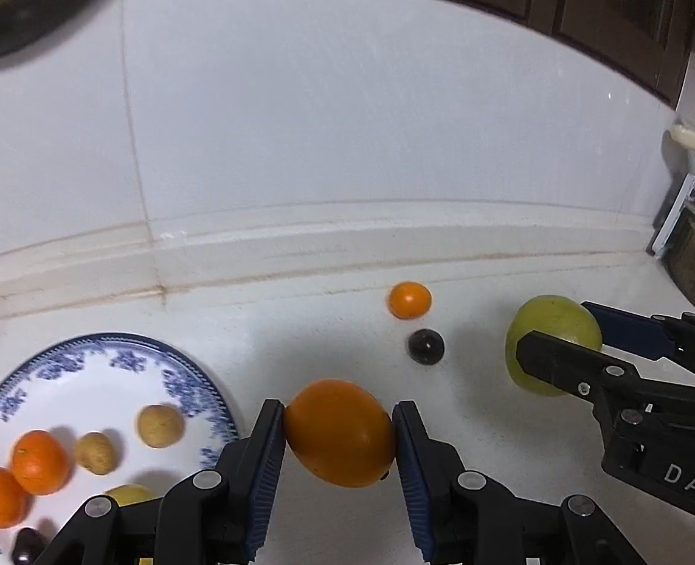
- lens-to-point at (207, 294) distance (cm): 30.3
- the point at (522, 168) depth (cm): 34.4
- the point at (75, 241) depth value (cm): 25.5
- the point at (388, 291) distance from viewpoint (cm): 33.0
